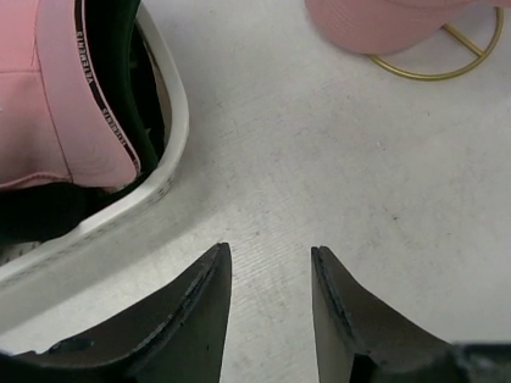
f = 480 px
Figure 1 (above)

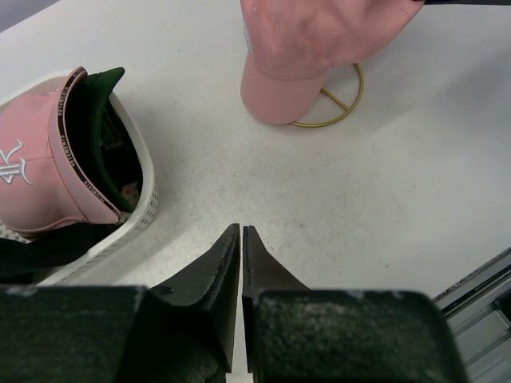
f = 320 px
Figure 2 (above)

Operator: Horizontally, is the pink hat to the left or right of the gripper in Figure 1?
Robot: Left
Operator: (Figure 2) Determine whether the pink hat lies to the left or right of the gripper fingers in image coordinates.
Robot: Left
